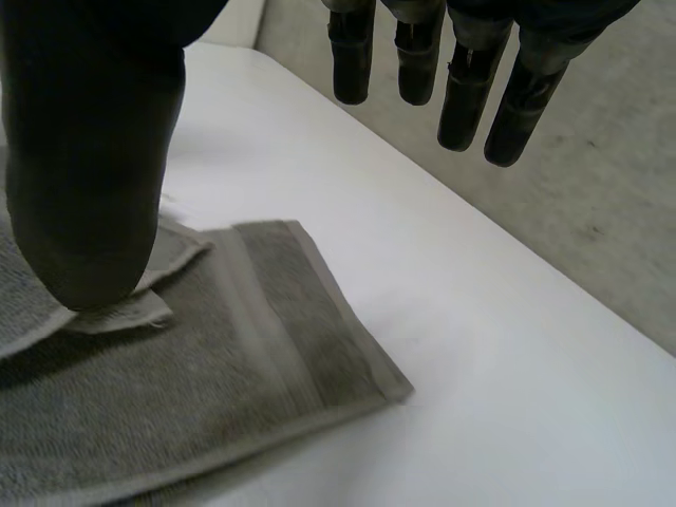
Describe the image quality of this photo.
The image is somewhat soft and grainy, with the white surface looking bright.

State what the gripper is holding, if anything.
Nothing clearly held

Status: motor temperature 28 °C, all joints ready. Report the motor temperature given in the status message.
28 °C

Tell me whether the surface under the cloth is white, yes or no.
Yes, it is white

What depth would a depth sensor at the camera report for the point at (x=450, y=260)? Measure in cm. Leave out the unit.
51.0

